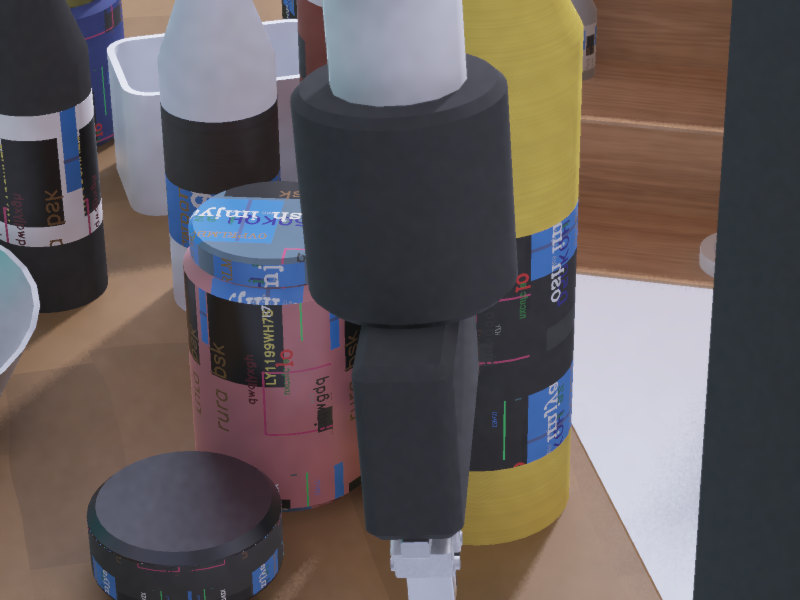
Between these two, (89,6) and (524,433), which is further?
(89,6)

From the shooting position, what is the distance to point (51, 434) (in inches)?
43.29

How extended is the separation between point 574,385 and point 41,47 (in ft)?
6.035

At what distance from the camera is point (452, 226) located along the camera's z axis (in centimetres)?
69.2

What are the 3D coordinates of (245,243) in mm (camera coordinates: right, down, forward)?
(-67, -25, 986)

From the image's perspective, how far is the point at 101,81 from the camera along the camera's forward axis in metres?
1.352

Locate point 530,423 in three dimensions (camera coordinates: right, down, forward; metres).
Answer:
(0.057, 0.054, 0.992)

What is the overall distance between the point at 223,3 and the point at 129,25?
0.434m

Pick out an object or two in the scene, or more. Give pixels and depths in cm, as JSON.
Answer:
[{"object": "jar", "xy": [268, 348], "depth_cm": 99.0}]

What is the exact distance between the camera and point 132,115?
126.9cm

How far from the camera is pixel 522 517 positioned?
1.015 meters

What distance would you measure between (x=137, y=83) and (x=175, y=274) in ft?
0.613

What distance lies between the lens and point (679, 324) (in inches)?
119.81

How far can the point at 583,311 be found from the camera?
3076mm

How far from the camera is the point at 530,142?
923 mm

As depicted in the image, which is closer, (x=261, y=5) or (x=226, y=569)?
(x=226, y=569)

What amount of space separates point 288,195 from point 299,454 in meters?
0.117
